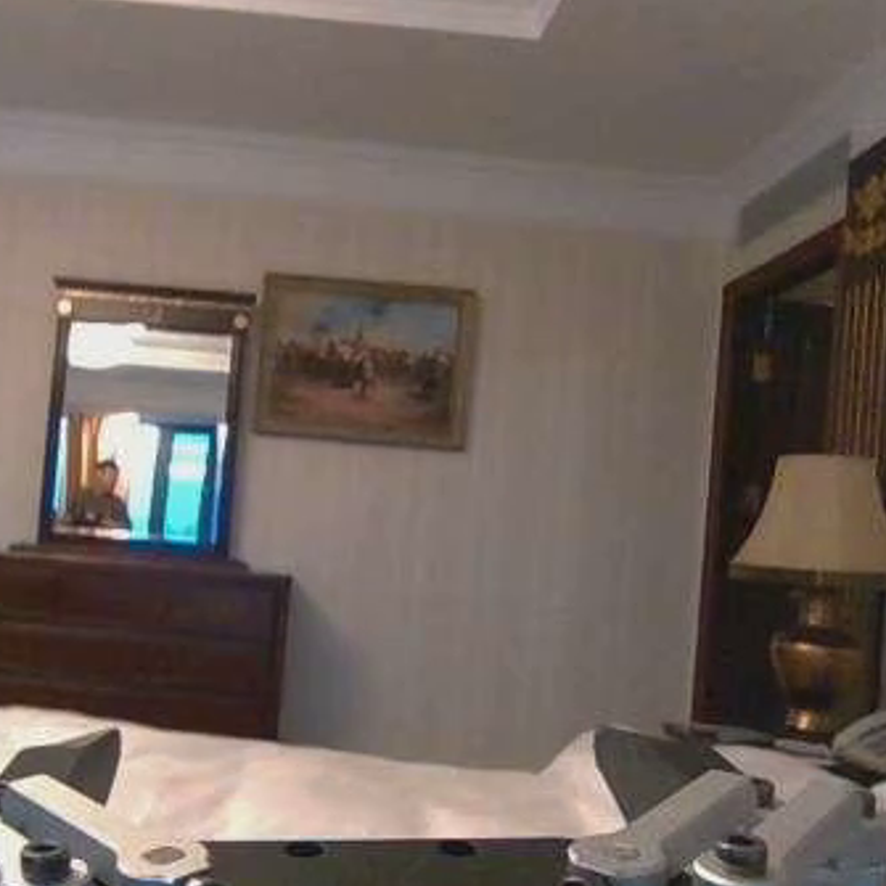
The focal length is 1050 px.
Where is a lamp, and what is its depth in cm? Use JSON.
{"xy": [823, 538], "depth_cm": 247.0}
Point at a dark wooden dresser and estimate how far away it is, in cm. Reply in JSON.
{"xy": [144, 641], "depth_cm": 330.4}
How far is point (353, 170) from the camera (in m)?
3.856
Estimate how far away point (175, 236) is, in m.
3.828
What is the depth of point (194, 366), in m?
3.783
